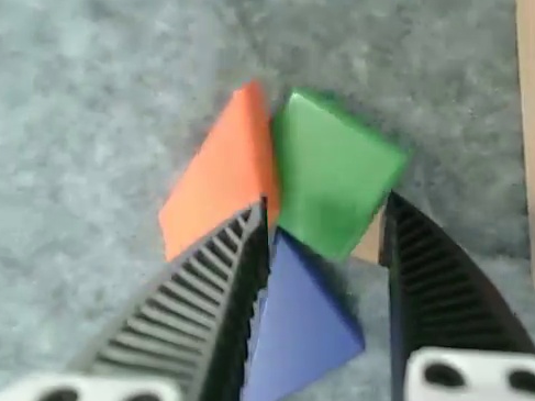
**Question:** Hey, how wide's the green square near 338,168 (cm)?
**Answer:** 3.2 cm

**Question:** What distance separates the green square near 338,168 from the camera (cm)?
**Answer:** 12.4 cm

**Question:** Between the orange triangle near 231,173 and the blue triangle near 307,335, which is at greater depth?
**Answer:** the blue triangle

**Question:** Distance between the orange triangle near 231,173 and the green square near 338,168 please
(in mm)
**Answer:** 27 mm

